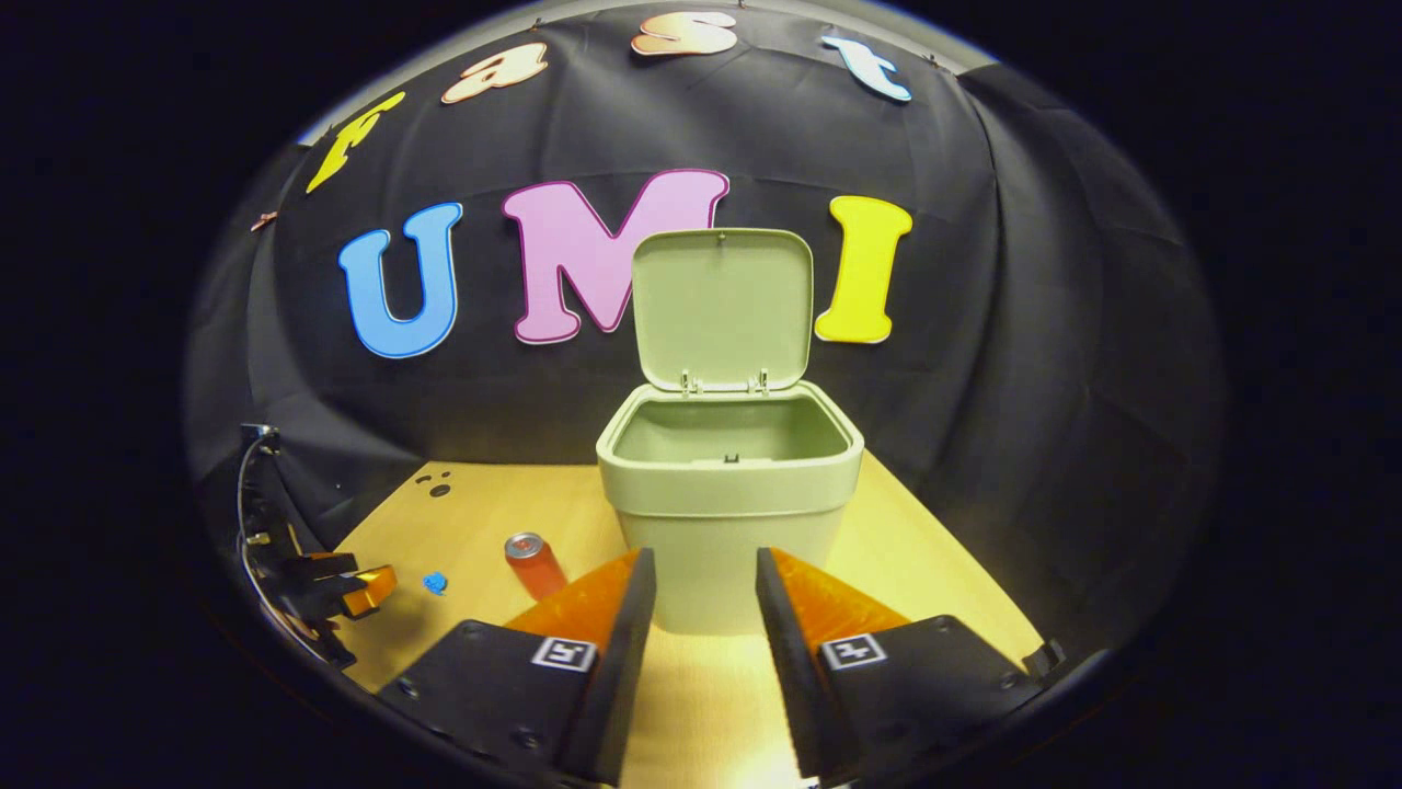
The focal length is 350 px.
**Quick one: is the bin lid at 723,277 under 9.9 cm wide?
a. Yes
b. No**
b.

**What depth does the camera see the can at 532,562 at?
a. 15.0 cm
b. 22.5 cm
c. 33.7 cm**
c.

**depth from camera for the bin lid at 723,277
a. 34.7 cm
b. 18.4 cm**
a.

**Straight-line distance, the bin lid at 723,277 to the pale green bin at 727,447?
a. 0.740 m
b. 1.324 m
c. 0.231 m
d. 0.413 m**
c.

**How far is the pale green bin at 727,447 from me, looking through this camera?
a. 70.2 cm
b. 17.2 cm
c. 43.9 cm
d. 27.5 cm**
c.

